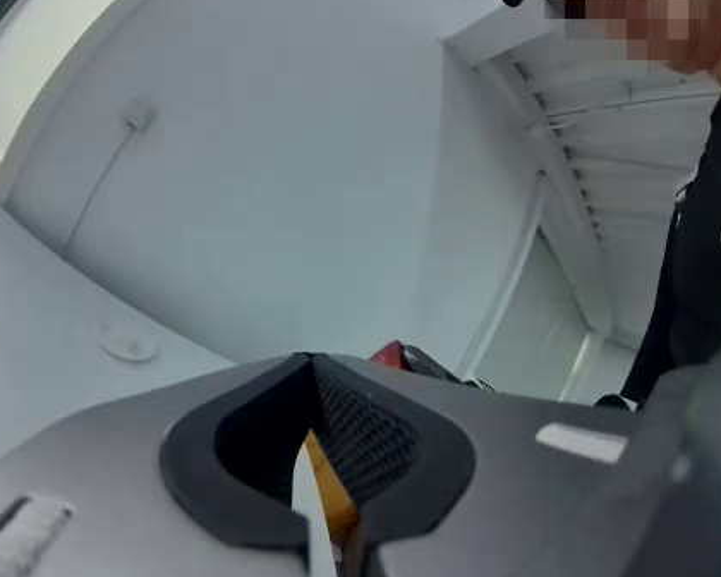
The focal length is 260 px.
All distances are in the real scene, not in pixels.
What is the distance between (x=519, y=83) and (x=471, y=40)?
469 millimetres

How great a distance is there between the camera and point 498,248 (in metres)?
1.49

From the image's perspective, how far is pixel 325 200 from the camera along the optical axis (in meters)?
0.86

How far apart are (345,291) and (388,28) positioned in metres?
1.13

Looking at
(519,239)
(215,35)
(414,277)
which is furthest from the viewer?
(519,239)

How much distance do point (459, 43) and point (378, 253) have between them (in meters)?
1.08

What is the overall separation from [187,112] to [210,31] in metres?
0.30

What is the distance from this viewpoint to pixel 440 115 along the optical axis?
1017 millimetres

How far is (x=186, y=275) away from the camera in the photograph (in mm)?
694

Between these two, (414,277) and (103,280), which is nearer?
(103,280)

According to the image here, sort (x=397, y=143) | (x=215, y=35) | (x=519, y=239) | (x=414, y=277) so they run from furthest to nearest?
(x=519, y=239)
(x=414, y=277)
(x=397, y=143)
(x=215, y=35)

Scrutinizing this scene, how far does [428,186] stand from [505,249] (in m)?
0.78

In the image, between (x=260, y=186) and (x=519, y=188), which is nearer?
(x=260, y=186)

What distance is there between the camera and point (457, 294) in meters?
1.38

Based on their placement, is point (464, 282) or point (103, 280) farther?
point (464, 282)

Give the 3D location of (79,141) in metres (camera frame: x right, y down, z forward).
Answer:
(-0.806, -0.393, 0.394)

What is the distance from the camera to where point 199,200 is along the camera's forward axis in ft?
2.13

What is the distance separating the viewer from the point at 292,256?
2.815ft

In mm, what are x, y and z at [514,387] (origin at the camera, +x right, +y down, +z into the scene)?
(1622, 1070, 2647)

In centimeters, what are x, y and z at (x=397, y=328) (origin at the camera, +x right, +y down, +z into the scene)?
(16.8, 18.4, 121.6)

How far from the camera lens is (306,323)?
3.165 ft

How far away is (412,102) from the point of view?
3.033 ft

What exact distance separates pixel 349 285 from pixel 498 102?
4.361 feet
